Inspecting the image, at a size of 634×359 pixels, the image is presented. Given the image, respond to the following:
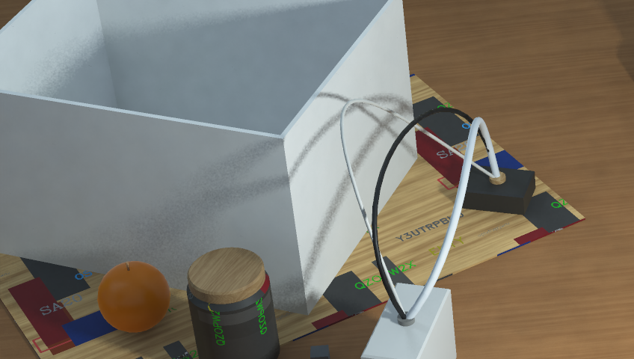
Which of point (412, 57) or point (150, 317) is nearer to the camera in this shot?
point (150, 317)

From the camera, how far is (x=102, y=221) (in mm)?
2080

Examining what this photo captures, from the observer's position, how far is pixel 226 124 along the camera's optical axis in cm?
233.4

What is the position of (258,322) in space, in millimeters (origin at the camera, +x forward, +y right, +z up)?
(1919, -58, -140)

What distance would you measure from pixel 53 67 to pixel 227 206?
1.212 feet

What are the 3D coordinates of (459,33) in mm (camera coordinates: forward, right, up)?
(2469, 180, 184)

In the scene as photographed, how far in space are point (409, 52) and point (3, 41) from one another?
54.7 cm

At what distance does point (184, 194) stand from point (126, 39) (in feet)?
1.244

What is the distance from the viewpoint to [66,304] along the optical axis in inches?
82.20

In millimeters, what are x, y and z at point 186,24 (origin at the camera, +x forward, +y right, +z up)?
(2272, -151, 180)

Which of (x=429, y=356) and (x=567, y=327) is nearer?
(x=429, y=356)

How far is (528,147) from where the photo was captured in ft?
7.353

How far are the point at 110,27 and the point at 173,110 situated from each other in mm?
126

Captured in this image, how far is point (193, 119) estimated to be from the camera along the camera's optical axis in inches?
92.61

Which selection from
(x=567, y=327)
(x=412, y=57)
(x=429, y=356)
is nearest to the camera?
(x=429, y=356)

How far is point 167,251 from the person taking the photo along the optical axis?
2.064 meters

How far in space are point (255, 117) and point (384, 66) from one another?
25.0 centimetres

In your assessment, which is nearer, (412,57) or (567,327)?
(567,327)

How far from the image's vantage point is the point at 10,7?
2655mm

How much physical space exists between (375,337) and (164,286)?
0.901ft

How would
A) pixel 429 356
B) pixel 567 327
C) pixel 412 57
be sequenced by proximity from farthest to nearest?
pixel 412 57, pixel 567 327, pixel 429 356

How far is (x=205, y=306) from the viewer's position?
190.5cm

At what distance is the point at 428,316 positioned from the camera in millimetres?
1862
